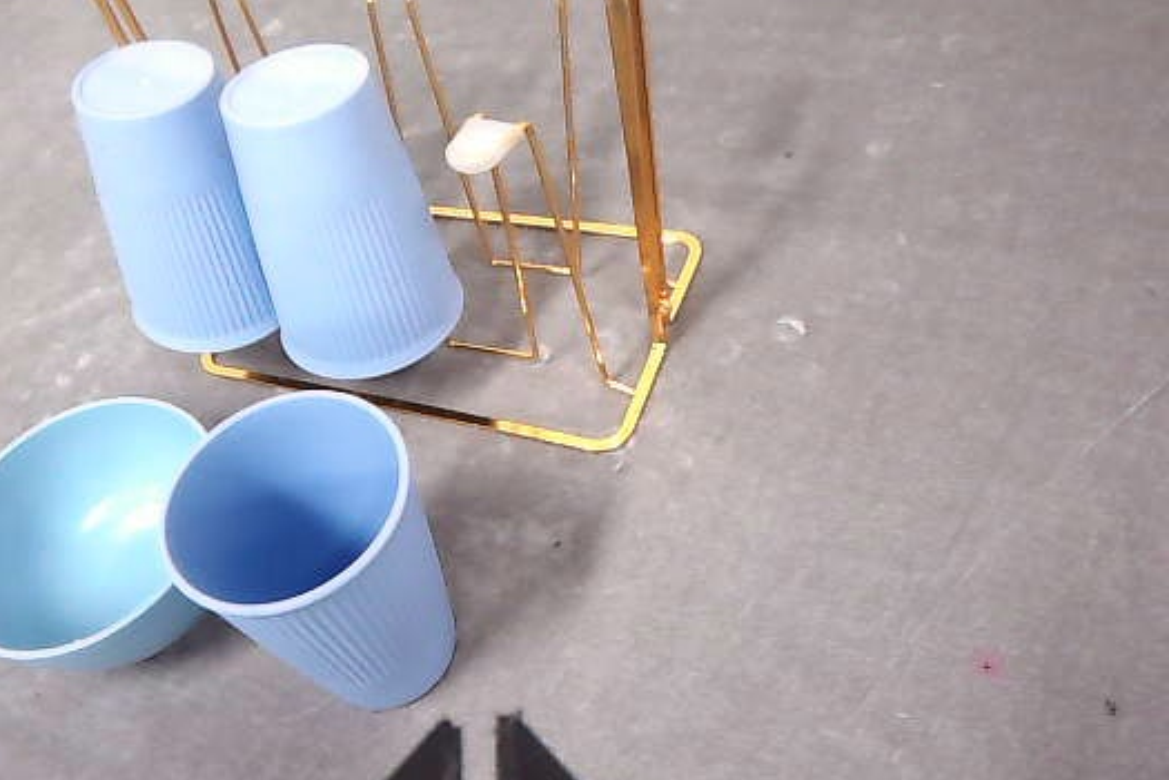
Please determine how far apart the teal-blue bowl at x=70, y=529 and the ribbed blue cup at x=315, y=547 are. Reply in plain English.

The vector from the teal-blue bowl to the ribbed blue cup has a length of 14.0 centimetres.

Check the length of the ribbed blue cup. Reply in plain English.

The true length of the ribbed blue cup, not its pixel size, is 10.9 centimetres.

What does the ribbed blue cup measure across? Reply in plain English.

The ribbed blue cup has a width of 7.6 centimetres.

